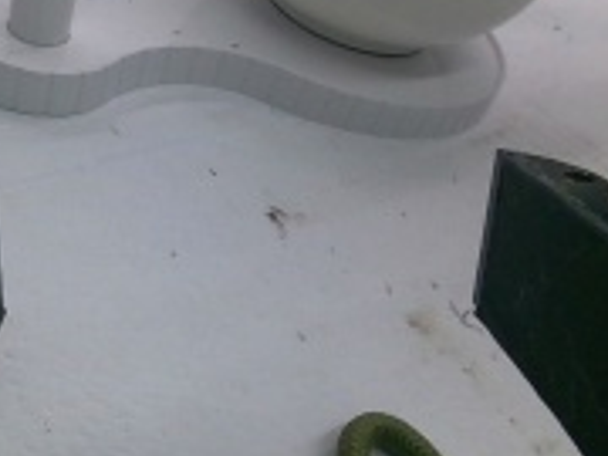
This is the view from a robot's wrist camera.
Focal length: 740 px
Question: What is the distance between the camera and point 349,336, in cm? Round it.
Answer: Around 20 cm

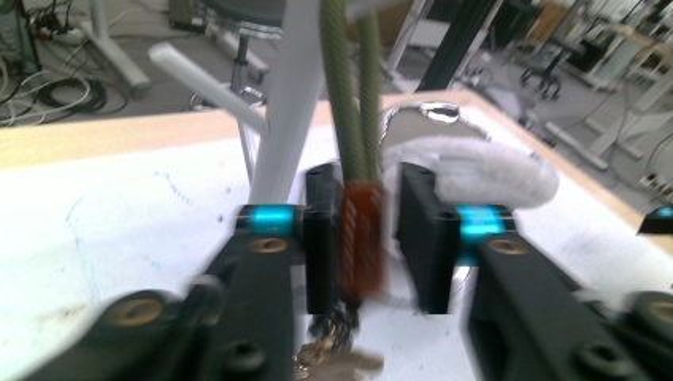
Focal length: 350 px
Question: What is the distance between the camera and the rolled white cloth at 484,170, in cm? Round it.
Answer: Around 20 cm

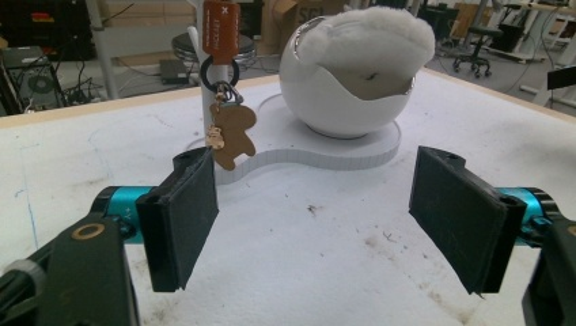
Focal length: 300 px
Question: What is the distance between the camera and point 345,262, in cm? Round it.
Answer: Around 20 cm

